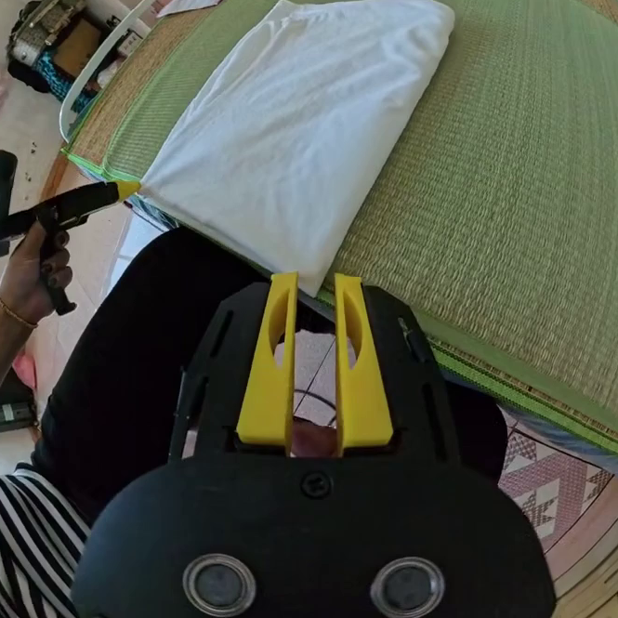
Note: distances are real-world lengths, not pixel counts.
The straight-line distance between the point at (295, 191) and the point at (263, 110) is 11.7 cm.
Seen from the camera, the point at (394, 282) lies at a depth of 18.9 cm.
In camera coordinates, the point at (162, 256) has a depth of 24.3 cm.
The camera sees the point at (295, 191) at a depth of 20.7 cm.
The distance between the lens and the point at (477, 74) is 16.9 cm.
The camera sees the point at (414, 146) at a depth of 19.2 cm.
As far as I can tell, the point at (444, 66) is 18.1 cm from the camera.
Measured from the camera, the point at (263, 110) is 22.5 cm away.
